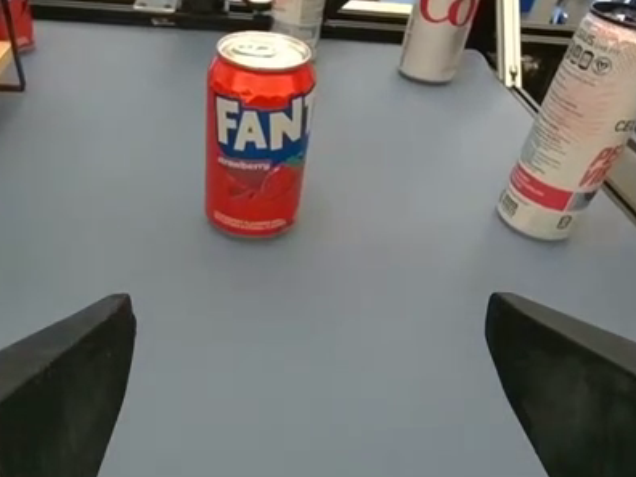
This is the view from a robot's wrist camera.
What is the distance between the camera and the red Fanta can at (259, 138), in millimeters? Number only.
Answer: 315
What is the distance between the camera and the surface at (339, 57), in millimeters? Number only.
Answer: 700
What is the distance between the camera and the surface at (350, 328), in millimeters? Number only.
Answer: 330
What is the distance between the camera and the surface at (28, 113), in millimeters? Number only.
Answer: 463
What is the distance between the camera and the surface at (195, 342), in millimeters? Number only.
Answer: 300
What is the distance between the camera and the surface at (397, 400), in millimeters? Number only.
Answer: 297
